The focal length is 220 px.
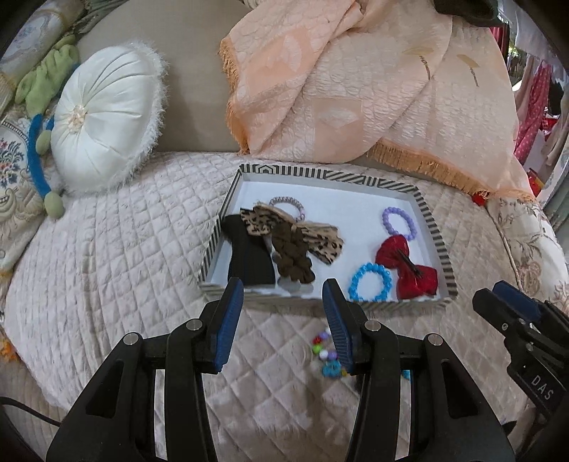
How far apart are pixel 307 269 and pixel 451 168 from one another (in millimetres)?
449

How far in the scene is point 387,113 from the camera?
33.0 cm

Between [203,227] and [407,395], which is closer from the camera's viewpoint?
[407,395]

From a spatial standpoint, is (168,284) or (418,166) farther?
(418,166)

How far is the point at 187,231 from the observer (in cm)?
31.2

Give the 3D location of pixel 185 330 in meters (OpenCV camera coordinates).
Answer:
(-0.036, 0.037, 0.072)

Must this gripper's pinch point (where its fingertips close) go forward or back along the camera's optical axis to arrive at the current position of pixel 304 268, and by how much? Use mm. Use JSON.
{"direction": "forward", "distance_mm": 111}

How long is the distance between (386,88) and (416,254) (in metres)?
0.303

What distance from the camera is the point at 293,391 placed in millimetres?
179

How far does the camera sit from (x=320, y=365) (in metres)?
0.198

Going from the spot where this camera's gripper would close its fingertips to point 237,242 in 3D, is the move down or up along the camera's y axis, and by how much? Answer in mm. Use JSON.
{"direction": "up", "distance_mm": 24}

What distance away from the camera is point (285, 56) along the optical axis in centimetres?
30.4

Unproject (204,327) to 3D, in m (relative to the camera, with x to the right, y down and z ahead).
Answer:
(-0.029, 0.036, 0.075)

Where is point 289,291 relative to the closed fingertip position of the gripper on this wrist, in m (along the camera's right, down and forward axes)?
(0.010, 0.034, 0.124)

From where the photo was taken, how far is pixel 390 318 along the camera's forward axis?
232mm

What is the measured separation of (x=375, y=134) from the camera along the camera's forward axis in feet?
1.187

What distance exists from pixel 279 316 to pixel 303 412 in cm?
11.4

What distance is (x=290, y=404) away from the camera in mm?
169

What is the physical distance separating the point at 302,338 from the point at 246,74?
436 millimetres

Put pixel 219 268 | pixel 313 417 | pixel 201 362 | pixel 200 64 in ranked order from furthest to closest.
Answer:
pixel 200 64
pixel 219 268
pixel 313 417
pixel 201 362

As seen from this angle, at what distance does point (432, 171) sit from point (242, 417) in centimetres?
56.5

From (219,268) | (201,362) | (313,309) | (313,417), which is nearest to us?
(201,362)

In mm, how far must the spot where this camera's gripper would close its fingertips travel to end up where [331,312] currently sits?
41

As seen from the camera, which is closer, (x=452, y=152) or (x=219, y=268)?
(x=219, y=268)

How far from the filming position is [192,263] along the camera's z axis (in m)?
0.277

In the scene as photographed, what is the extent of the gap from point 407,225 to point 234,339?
31.7 cm

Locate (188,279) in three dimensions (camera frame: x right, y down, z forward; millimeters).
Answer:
(-120, 60, 260)
